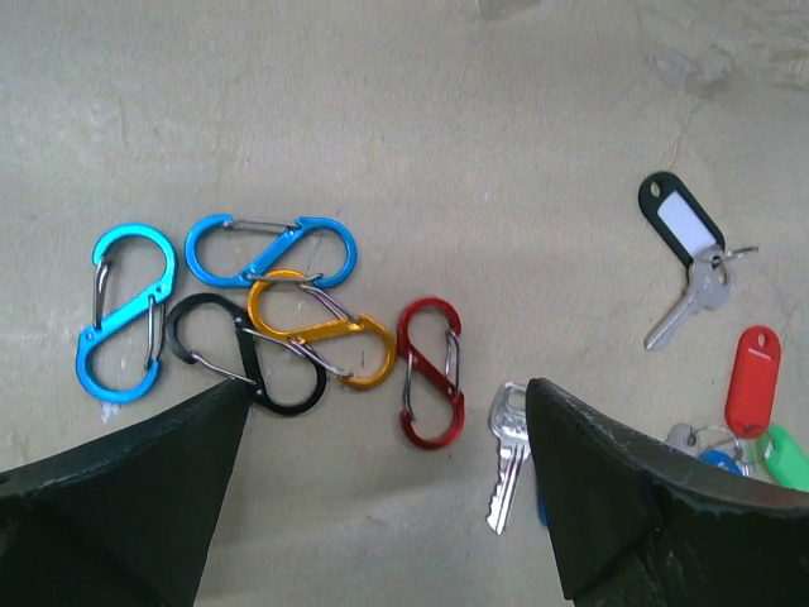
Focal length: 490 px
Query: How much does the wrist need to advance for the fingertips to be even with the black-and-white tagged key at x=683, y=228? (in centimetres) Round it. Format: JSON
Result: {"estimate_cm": 8}
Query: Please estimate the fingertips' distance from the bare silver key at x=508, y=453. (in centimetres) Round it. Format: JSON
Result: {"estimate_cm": 6}
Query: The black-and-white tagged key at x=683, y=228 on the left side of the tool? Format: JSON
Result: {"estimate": false}
